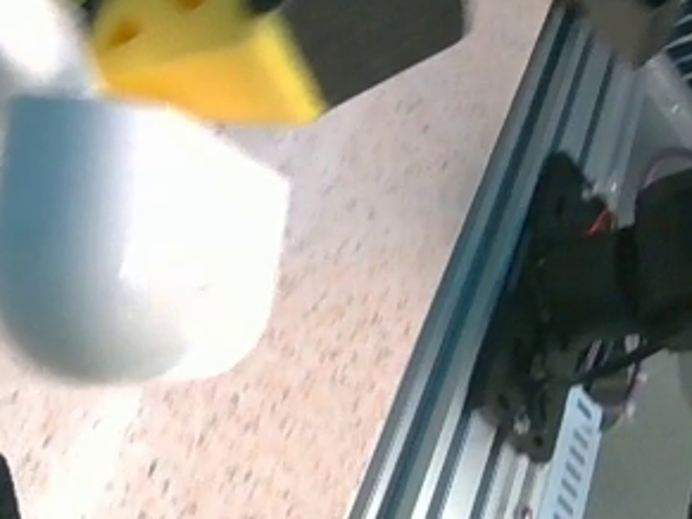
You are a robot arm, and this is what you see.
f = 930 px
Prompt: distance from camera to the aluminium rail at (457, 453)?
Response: 49.0 cm

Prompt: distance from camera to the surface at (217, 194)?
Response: 11.4 cm

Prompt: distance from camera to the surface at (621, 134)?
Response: 68.9 cm

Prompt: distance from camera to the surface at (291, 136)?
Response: 44.6 cm

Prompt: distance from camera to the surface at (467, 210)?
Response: 53.7 cm

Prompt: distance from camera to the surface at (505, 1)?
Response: 61.2 cm

